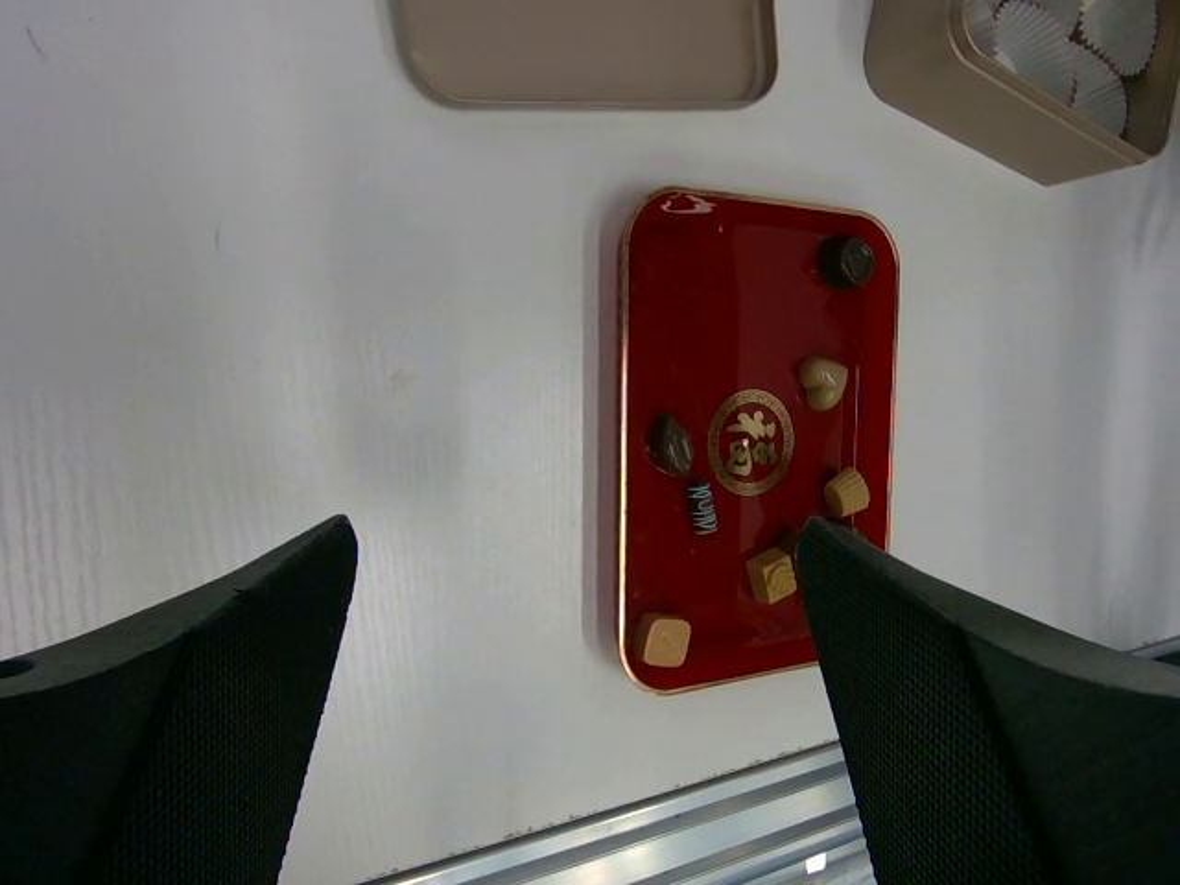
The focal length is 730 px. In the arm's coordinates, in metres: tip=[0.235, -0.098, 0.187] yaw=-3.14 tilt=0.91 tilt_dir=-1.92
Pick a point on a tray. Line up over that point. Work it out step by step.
Tray: at (727, 303)
Spot straight below the gripper: (411, 474)
Error right in the picture ≈ 0.157 m
Error up in the picture ≈ 0.083 m
Picture right, in the arm's axes = (cos(yaw), sin(yaw)) = (cos(-3.14), sin(-3.14)) = (-1.000, -0.002)
Picture up, in the arm's axes = (-sin(yaw), cos(yaw)) = (0.002, -1.000)
Move = error right * picture right + error up * picture up = 0.157 * (-1.000, -0.002) + 0.083 * (0.002, -1.000) = (-0.157, -0.083) m
Target = tip + move = (0.235, -0.098) + (-0.157, -0.083) = (0.078, -0.181) m
Distance to move = sqrt((-0.157)^2 + (-0.083)^2) = 0.178 m
Lined up before moving (within 0.02 m)? 0.178 >= 0.02, so no
